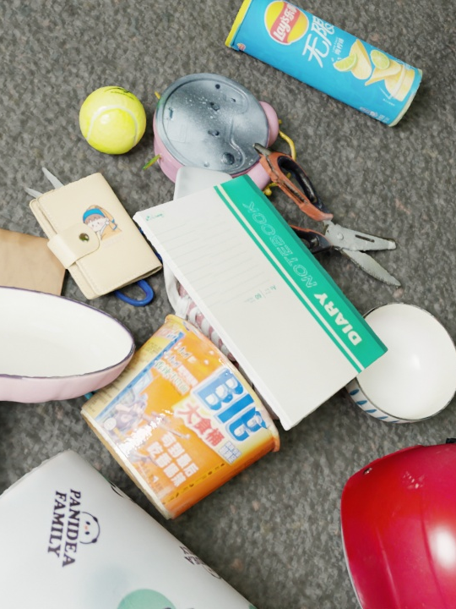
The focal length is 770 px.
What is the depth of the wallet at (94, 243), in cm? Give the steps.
Opposite edges: (50, 179), (121, 287)
Real size parallel to the image plane ≈ 12.3 cm
Size in the image = √((121 - 50)² + (287 - 179)²) = 129 px
Distance from the camera = focal length × real size / size in the image = 770 × 12.3 / 129 = 73.4 cm
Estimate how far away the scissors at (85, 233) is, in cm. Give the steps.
Opposite edges: (43, 168), (124, 287)
Real size parallel to the image plane ≈ 14.0 cm
Size in the image = √((124 - 43)² + (287 - 168)²) = 144 px
Distance from the camera = focal length × real size / size in the image = 770 × 14.0 / 144 = 74.9 cm
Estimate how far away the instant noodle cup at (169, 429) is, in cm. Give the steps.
Opposite edges: (168, 314), (278, 450)
Real size parallel to the image plane ≈ 14.8 cm
Size in the image = √((278 - 168)² + (450 - 314)²) = 175 px
Distance from the camera = focal length × real size / size in the image = 770 × 14.8 / 175 = 65.1 cm
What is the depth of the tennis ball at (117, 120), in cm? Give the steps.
Opposite edges: (113, 85), (113, 155)
Real size parallel to the image plane ≈ 6.9 cm
Size in the image = 155 - 85 = 70 px
Distance from the camera = focal length × real size / size in the image = 770 × 6.9 / 70 = 75.9 cm
